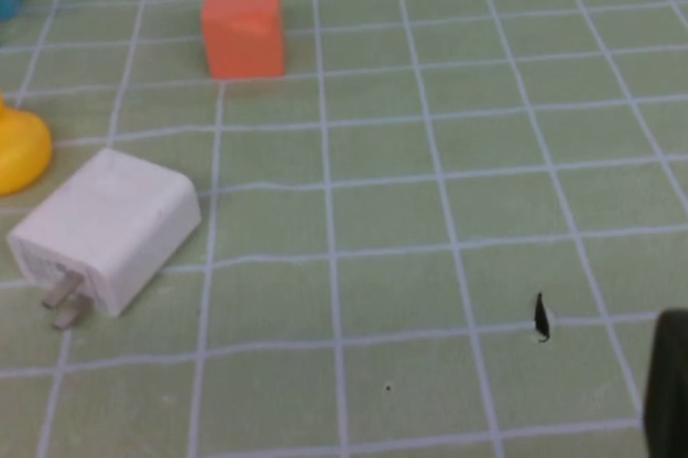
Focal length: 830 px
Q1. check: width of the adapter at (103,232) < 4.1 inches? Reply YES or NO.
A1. YES

